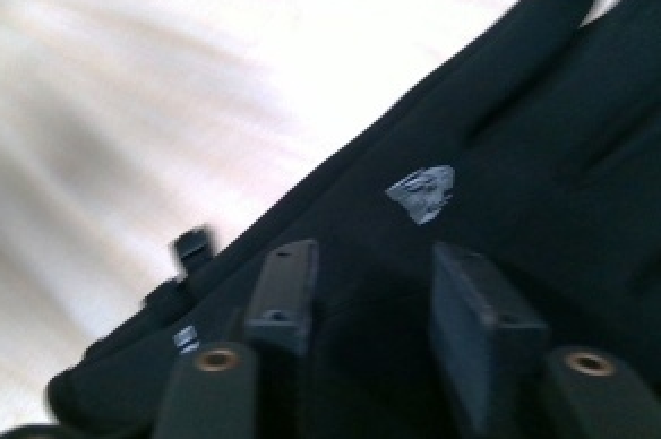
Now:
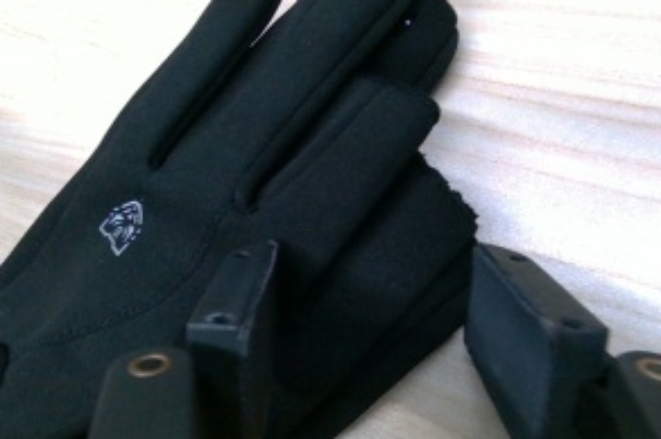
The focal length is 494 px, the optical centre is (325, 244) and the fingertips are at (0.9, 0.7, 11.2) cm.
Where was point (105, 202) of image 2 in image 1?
[402, 166]
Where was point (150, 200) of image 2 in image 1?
[462, 168]
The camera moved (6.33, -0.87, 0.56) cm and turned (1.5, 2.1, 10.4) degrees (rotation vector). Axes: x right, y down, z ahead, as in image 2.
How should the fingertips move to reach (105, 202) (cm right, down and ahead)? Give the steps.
In image 1: (402, 166)
Lens distortion: small
Without the rotation = (402, 166) rotated by (-1.5, -2.1, -10.4) degrees = (369, 169)
Disparity in x = 369 - 105 = 264 px
Pixels from centre = 369 - 325 = 44 px
Depth = (focal length * move right - pixels from centre * move ahead) / disparity = (494 * 6.33 - 44 * 0.56) / 264 = (3127.02 - 24.64) / 264 = 3102.38 / 264 = 11.8 cm
Right of the camera = (x - centre x) * depth / focal length = (105 - 325) * 11.8 / 494 = -5.3 cm
Down from the camera = (y - centre y) * depth / focal length = (202 - 244) * 11.8 / 494 = -1.0 cm
Offset = (right, down, depth) - fingertips = (-5.3, -1.0, 11.8) - (0.9, 0.7, 11.2) = (-6.2, -1.7, 0.6) cm
Between the fingers? no
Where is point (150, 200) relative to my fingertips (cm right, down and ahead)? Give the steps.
In image 1: (462, 168)
Lens distortion: small
Without the rotation = (462, 168) rotated by (-1.5, -2.1, -10.4) degrees = (428, 160)
Disparity in x = 428 - 150 = 278 px
Pixels from centre = 428 - 325 = 103 px
Depth = (focal length * move right - pixels from centre * move ahead) / disparity = (494 * 6.33 - 103 * 0.56) / 278 = (3127.02 - 57.68) / 278 = 3069.34 / 278 = 11.0 cm
Right of the camera = (x - centre x) * depth / focal length = (150 - 325) * 11.0 / 494 = -3.9 cm
Down from the camera = (y - centre y) * depth / focal length = (200 - 244) * 11.0 / 494 = -1.0 cm
Offset = (right, down, depth) - fingertips = (-3.9, -1.0, 11.0) - (0.9, 0.7, 11.2) = (-4.8, -1.7, -0.2) cm
Between the fingers? maybe
